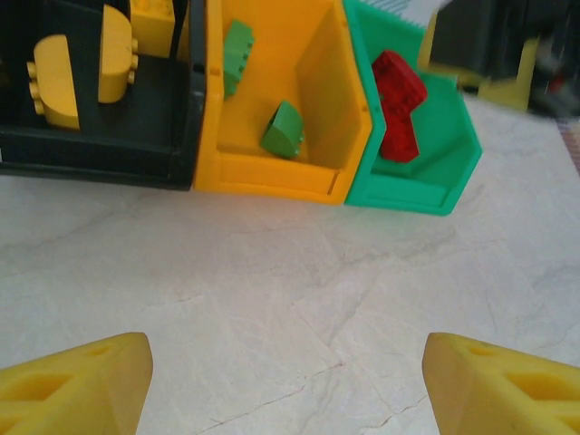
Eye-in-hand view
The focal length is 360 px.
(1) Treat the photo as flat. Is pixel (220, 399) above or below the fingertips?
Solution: below
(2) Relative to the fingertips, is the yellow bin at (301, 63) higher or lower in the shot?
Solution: higher
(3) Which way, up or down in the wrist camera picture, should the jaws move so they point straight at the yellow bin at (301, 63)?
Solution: up
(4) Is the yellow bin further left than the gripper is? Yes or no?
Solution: no
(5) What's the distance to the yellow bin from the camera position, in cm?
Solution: approx. 35.2 cm
